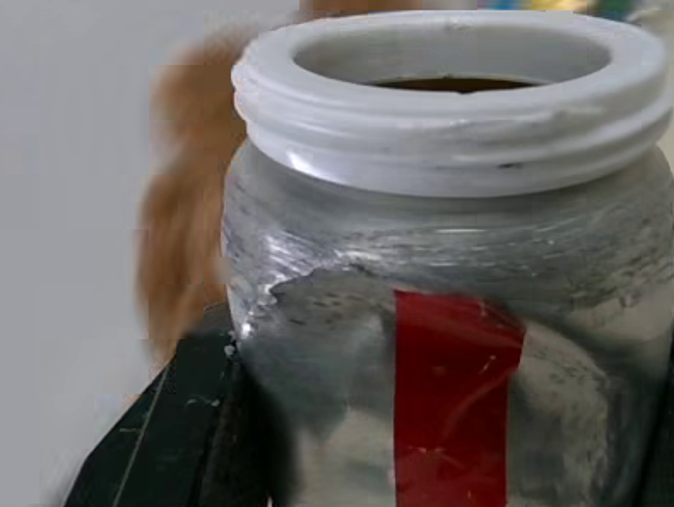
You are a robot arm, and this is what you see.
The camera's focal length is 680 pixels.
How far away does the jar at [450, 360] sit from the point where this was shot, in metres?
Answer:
0.060
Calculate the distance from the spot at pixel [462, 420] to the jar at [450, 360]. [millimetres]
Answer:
7
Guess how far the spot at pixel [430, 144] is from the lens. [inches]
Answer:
2.1
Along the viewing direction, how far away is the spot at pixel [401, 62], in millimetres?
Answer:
75
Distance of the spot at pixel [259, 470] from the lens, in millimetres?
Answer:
79
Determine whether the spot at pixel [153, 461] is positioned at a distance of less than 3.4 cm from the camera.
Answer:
no
